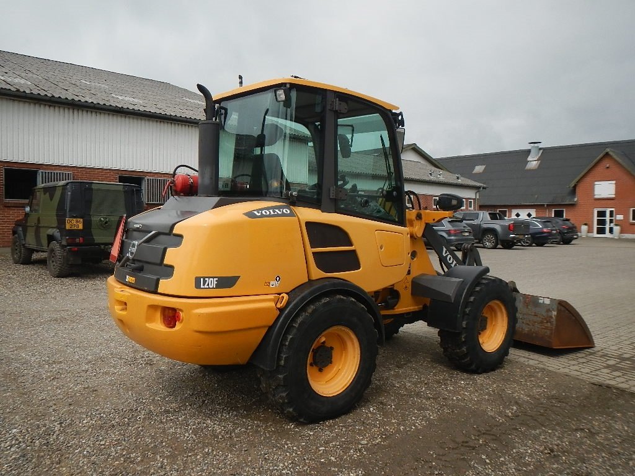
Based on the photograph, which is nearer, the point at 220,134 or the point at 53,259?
the point at 220,134

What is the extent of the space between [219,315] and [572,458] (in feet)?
8.08

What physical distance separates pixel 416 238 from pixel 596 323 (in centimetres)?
415

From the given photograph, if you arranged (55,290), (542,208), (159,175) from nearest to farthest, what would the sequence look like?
(55,290) → (159,175) → (542,208)

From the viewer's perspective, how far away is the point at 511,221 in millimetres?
23891

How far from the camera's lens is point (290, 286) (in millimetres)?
3609

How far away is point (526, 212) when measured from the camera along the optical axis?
1736 inches

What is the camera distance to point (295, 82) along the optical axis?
3822 mm

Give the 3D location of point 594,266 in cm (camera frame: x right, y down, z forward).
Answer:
(876, 89, 1614)

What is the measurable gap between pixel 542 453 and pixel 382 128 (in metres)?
2.84

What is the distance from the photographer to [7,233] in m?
15.4

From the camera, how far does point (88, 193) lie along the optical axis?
442 inches

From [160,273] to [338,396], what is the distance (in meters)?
1.57

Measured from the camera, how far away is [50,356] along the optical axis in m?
5.46

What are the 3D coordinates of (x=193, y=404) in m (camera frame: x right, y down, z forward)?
(-1.00, 1.35, 4.12)

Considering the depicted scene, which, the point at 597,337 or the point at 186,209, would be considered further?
the point at 597,337

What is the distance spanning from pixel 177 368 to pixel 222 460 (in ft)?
6.42

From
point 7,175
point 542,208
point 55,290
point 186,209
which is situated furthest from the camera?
point 542,208

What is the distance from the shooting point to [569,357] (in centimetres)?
565

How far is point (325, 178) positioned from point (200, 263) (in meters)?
1.26

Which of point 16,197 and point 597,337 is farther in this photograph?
point 16,197

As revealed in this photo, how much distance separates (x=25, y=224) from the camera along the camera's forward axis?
12859 mm

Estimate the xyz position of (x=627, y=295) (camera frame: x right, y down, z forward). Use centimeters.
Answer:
(616, 114, 1012)
